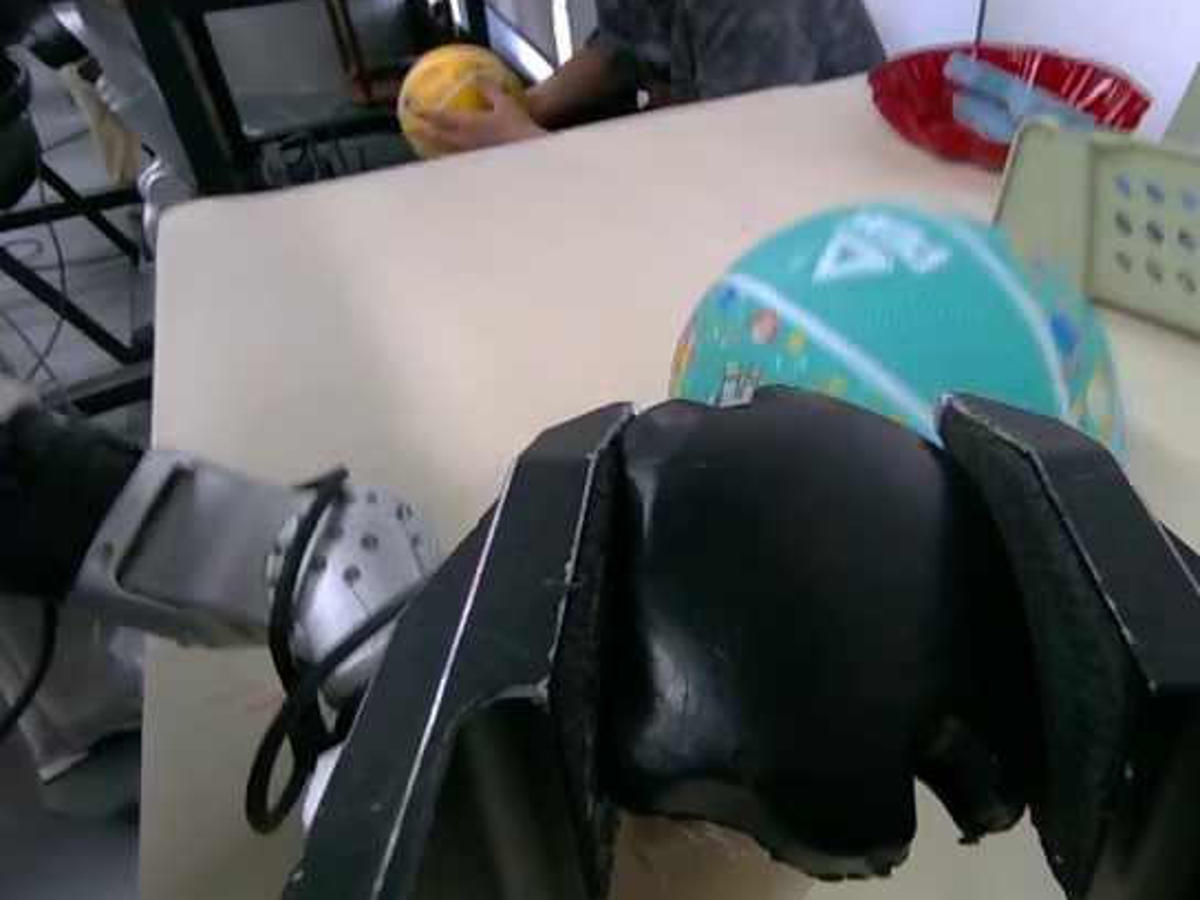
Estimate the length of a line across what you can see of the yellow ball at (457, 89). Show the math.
Physical size ≈ 17.7 cm
Edge pixels: (399, 121), (504, 65)
Size in pixels = √((504 - 399)² + (121 - 65)²) = 119 px
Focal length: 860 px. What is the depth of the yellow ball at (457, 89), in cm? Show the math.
Depth = focal length · physical size / size in pixels = 860 · 17.7 / 119 = 127.9 cm
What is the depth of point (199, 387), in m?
0.53
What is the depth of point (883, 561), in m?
0.07
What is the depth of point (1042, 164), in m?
0.53
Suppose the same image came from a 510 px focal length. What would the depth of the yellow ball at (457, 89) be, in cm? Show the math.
Depth = focal length · physical size / size in pixels = 510 · 17.7 / 119 = 75.9 cm
